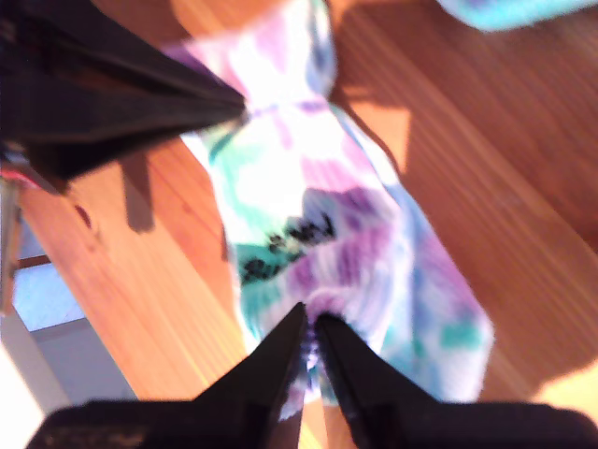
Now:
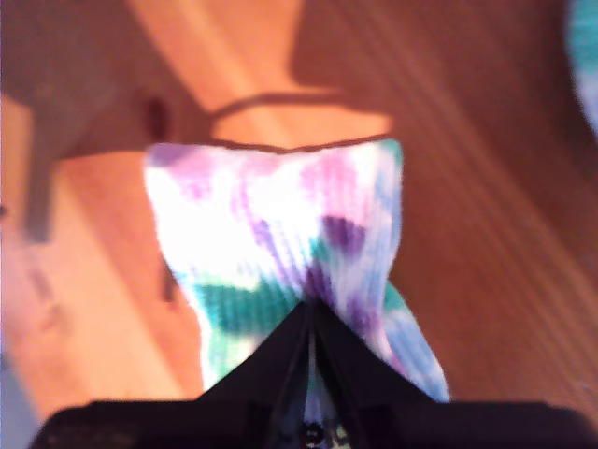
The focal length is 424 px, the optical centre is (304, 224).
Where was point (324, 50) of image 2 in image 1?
out of view
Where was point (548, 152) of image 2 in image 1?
[435, 35]
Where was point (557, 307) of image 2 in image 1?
[455, 142]
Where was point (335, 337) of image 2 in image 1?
on the gripper
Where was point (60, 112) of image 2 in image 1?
hidden
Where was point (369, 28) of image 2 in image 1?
out of view
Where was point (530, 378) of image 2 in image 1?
[444, 198]
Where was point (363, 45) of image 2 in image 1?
out of view
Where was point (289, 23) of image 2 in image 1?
out of view
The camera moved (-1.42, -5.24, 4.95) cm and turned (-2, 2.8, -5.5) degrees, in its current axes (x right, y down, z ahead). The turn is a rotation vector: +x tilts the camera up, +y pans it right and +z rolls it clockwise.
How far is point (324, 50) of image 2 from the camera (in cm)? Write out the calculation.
Match in image 1: out of view, so can't triangulate
Depth by eye ≈ 12.9 cm
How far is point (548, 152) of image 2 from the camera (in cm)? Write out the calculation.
Match in image 1: (435, 35)
Lens distortion: small
Corrected for the turn = (435, 35) rotated by (2, -2.8, 5.5) degrees = (433, 33)
Shift in y = 33 - 152 = -119 px
Pixels from centre = 33 - 224 = -191 px
Depth = (focal length * move down - pixels from centre * move ahead) / shift = (424 * (-5.24) - (-191) * 4.95) / (-119) = (-2221.76 - (-945.45)) / (-119) = -1276.31 / (-119) = 10.7 cm
